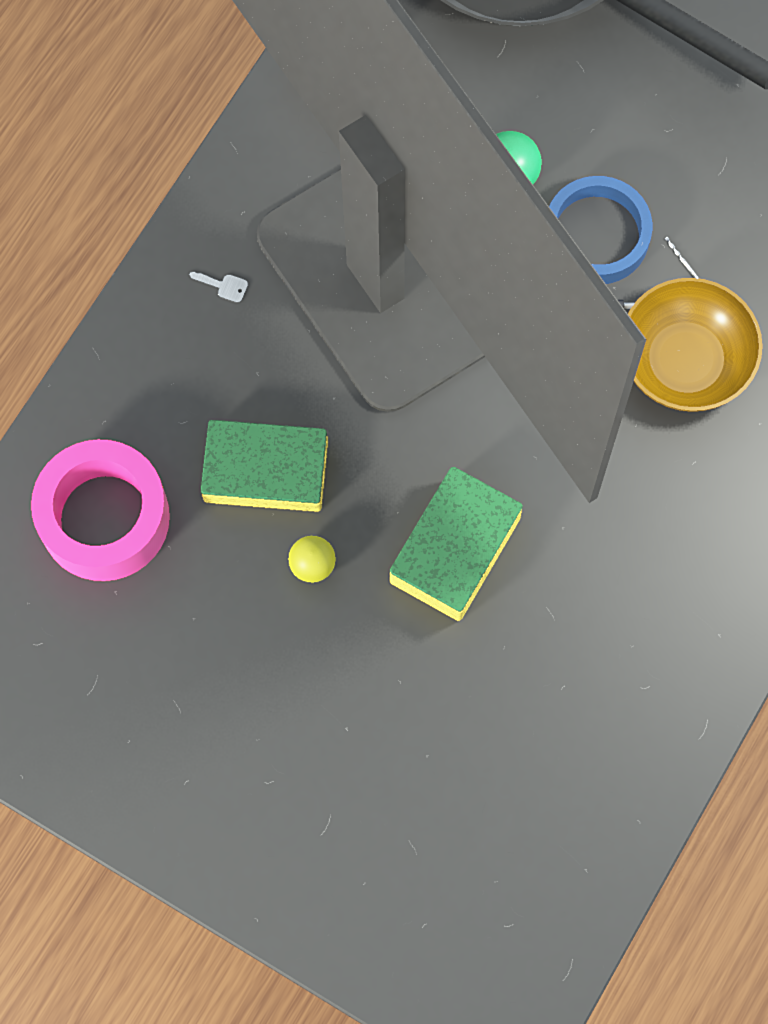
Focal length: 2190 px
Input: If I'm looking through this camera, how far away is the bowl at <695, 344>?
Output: 1.93 metres
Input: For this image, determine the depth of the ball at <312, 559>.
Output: 1.84 metres
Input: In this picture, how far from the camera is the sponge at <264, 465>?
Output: 1.87 metres
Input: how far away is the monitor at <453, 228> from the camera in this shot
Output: 1.65 metres
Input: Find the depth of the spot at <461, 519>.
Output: 1.85 metres
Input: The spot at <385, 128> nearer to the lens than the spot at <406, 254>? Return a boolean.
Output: true
